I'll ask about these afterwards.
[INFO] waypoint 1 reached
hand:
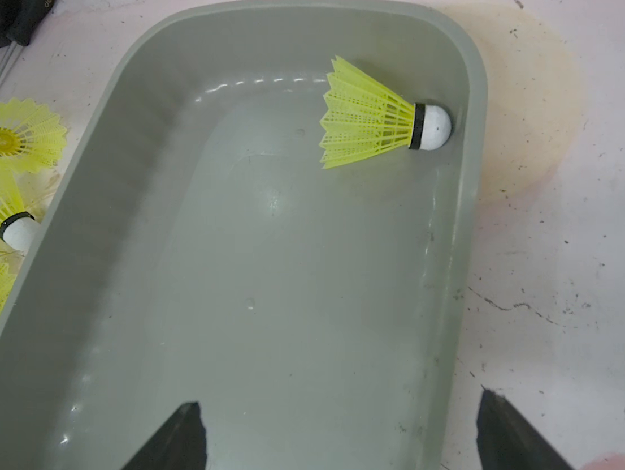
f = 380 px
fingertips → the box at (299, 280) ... 6.0 in
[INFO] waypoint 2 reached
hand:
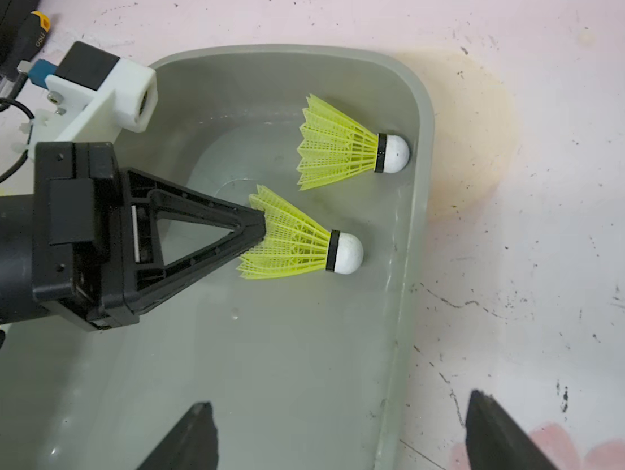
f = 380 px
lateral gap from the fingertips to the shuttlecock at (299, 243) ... 1.0 in left
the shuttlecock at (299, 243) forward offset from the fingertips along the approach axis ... 5.7 in
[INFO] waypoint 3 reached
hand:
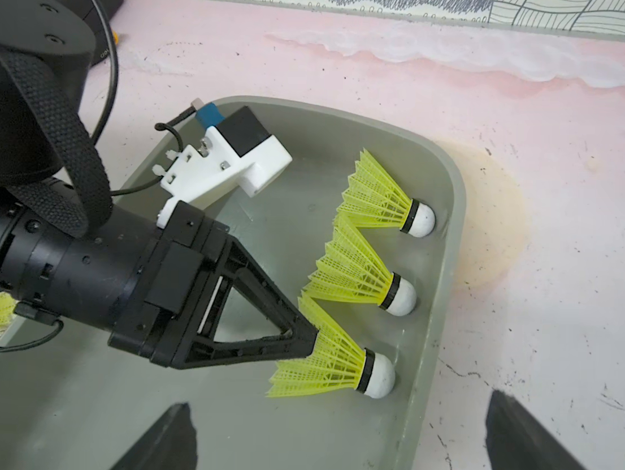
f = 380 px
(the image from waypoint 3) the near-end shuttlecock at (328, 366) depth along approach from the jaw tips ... 4.2 in
